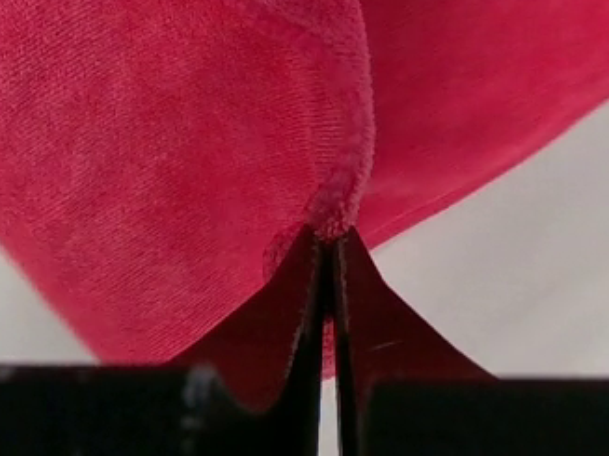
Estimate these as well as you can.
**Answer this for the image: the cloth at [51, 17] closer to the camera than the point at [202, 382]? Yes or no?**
no

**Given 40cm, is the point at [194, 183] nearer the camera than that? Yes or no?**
yes

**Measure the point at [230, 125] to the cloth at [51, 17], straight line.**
53mm

